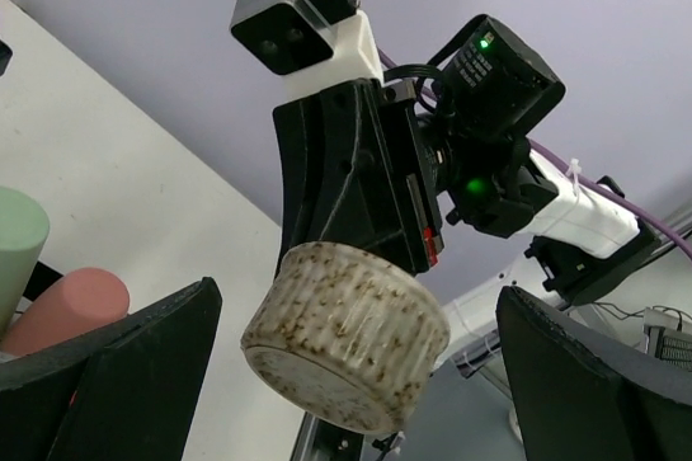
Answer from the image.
- Does the green tumbler seen at (10, 224) lie closer than 20 cm to the tips of the claw?
- no
- Tell me how much farther the gripper must advance to line up with the pink tumbler seen at (89, 300). Tell me briefly.
- Still 12.4 cm.
- What lateral offset separates the speckled beige cup seen at (346, 335) from the gripper's fingertips? Tell me briefly.
- 0.4 cm left, approximately.
- Left or right: which way must the jaws travel to line up with the pink tumbler seen at (89, 300)? Answer in a sentence.
- I'd say left.
- The speckled beige cup seen at (346, 335) is how far from the camera? Tell me briefly.
- About 15.5 cm.
